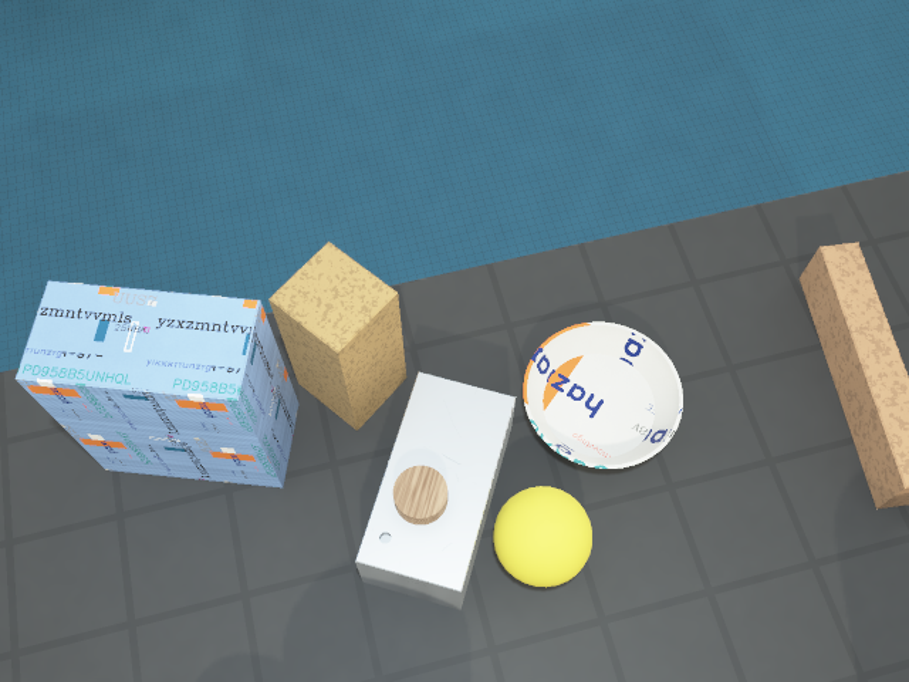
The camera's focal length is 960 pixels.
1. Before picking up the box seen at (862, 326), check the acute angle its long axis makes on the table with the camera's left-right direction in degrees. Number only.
82
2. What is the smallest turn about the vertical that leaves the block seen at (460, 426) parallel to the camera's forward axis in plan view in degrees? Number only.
16
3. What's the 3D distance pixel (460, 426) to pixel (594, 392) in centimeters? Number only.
8
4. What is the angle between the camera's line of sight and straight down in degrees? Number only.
26
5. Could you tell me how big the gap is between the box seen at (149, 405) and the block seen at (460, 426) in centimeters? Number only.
5
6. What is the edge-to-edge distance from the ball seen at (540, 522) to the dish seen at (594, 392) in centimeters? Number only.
2
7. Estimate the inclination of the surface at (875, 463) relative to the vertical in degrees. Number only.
0
